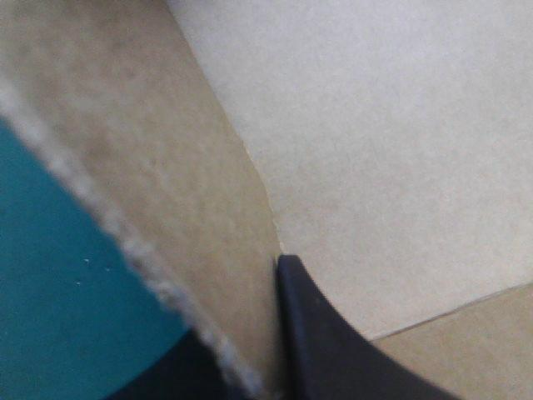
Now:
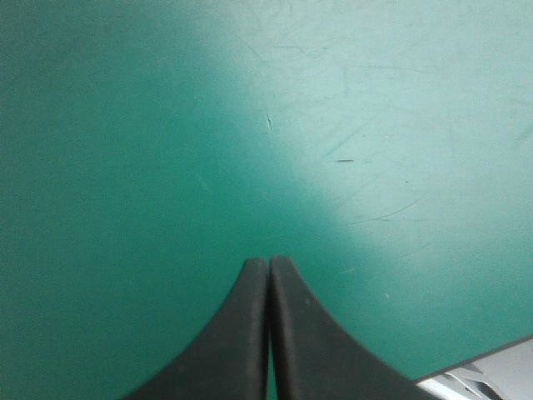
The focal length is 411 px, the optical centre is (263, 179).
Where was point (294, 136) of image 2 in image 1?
out of view
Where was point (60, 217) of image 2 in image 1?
out of view
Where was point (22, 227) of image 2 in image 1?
out of view
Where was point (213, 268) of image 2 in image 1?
out of view
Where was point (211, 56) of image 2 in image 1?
out of view
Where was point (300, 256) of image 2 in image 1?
out of view
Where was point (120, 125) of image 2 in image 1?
out of view
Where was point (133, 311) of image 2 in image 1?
out of view
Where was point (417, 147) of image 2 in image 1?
out of view
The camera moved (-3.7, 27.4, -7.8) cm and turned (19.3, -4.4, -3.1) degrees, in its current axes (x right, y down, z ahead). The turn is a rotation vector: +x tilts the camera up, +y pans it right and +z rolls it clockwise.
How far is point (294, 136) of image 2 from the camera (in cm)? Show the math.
Match in image 1: out of view, so can't triangulate
Depth ~ 24.0 cm
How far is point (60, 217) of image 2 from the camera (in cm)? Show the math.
Match in image 1: out of view, so can't triangulate
Depth ~ 25.1 cm
